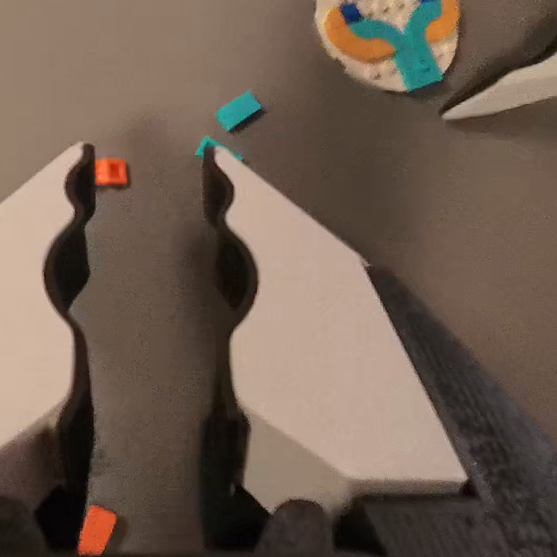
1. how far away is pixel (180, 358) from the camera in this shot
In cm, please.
18.9
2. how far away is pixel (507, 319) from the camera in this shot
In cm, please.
24.9
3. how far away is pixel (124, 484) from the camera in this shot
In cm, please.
17.8
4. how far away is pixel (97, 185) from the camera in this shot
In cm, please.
18.0
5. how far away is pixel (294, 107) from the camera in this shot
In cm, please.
21.4
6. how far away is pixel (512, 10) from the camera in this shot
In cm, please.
26.6
